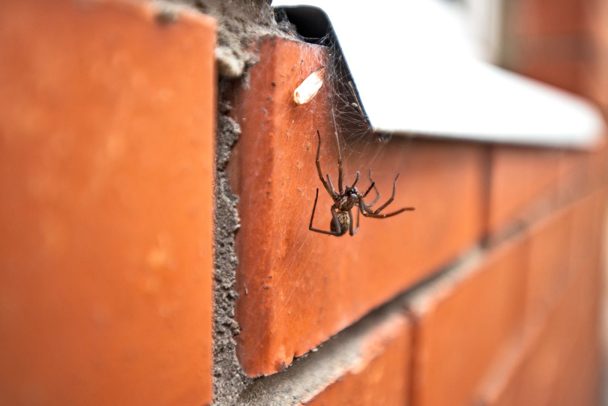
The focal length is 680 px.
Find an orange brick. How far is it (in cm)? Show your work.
Pixel: (281, 206)
Opposite edges: (315, 345), (323, 50)
Size in the image = √((323 − 315)² + (345 − 50)²) = 295 px
Physical size ≈ 6.6 cm
Distance = focal length × physical size / size in the image = 680 × 6.6 / 295 = 15.2 cm
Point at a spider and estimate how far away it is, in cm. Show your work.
Pixel: (348, 200)
Opposite edges: (315, 161), (386, 217)
Size in the image = √((386 − 315)² + (217 − 161)²) = 90 px
Physical size ≈ 2.3 cm
Distance = focal length × physical size / size in the image = 680 × 2.3 / 90 = 17.4 cm
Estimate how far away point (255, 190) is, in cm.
14.0
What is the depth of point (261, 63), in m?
0.137
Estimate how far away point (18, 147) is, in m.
0.097
